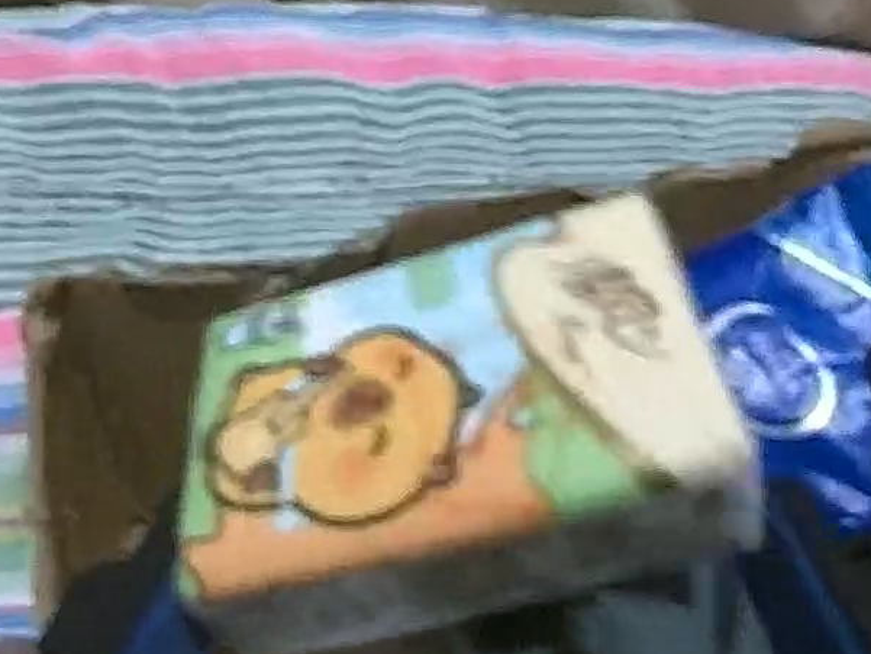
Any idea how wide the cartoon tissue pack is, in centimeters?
6.3cm
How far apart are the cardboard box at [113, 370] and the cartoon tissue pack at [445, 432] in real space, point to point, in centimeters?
7.1cm
